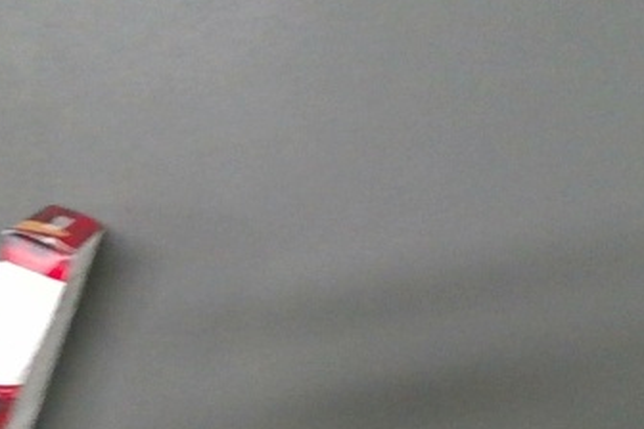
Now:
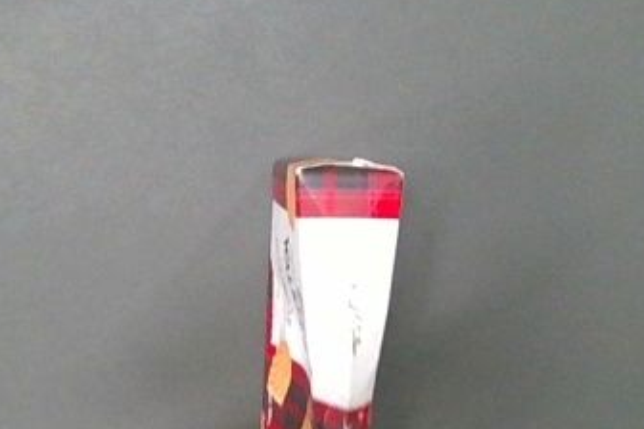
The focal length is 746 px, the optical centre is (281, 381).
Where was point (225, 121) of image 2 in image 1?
[22, 164]
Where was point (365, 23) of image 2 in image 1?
[134, 137]
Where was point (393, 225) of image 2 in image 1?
[58, 283]
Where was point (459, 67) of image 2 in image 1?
[191, 188]
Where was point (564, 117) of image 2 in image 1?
[254, 247]
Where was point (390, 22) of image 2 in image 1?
[152, 142]
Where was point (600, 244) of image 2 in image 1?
[259, 338]
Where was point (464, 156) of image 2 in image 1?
[180, 247]
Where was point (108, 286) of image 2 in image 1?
out of view
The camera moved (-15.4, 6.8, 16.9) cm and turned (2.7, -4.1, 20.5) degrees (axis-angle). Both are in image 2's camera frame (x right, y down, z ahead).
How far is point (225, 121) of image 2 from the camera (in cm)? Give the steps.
Same point in image 1: (22, 164)
Lens distortion: small
Without the rotation = (22, 164) rotated by (-2.7, 4.1, -20.5) degrees = (31, 297)
Parallax in x = 31 - 225 = -194 px
Pixels from centre = 31 - 281 = -250 px
Depth = (focal length * move right - pixels from centre * move ahead) / parallax = (746 * (-15.4) - (-250) * 16.9) / (-194) = (-11488.4 - (-4225)) / (-194) = -7263.4 / (-194) = 37.4 cm
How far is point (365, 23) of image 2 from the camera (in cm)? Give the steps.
Same point in image 1: (134, 137)
Lens distortion: small
Without the rotation = (134, 137) rotated by (-2.7, 4.1, -20.5) degrees = (122, 233)
Parallax in x = 122 - 365 = -243 px
Pixels from centre = 122 - 281 = -159 px
Depth = (focal length * move right - pixels from centre * move ahead) / parallax = (746 * (-15.4) - (-159) * 16.9) / (-243) = (-11488.4 - (-2687.1)) / (-243) = -8801.3 / (-243) = 36.2 cm
